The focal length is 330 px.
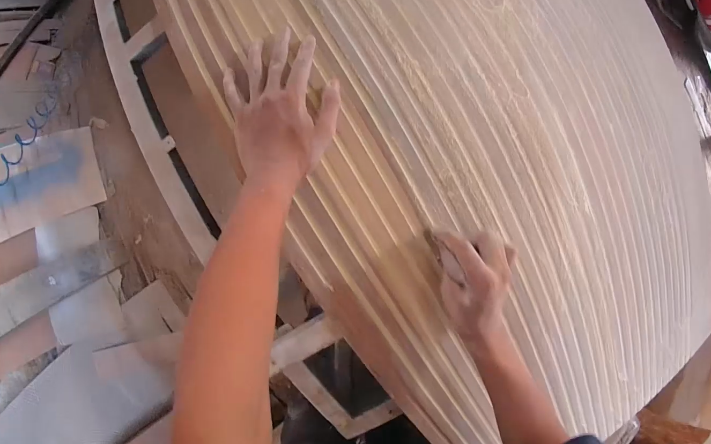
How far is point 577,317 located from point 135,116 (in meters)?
0.724

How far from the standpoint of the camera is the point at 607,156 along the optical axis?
14.19 inches

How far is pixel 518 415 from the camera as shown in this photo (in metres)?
0.292

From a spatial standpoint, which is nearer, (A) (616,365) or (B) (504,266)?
(B) (504,266)

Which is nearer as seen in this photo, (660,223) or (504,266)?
(504,266)

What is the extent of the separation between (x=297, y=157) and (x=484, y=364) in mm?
300

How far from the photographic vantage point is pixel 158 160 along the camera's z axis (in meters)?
0.404

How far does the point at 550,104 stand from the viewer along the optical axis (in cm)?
35.1

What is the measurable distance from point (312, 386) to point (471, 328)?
0.277m

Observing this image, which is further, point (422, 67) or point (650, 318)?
point (650, 318)

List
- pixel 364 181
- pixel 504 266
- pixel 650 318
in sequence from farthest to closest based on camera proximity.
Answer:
pixel 650 318 → pixel 364 181 → pixel 504 266

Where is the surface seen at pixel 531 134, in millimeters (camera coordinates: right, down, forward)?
(215, -113, 357)

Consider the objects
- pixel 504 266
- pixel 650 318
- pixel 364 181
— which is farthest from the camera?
pixel 650 318

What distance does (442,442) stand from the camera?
0.426 m

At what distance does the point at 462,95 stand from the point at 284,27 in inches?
8.79

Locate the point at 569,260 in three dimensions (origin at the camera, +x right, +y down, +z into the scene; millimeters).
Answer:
(293, 50, 382)

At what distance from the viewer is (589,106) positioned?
0.351 meters

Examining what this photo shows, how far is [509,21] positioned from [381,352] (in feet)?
1.519

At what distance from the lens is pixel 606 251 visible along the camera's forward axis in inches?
15.07

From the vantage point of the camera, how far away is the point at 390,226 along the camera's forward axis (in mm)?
372

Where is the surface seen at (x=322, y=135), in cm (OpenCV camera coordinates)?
(-3.5, -8.9, 33.1)

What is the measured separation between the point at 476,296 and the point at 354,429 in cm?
34.2

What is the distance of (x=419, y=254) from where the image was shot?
1.235 ft
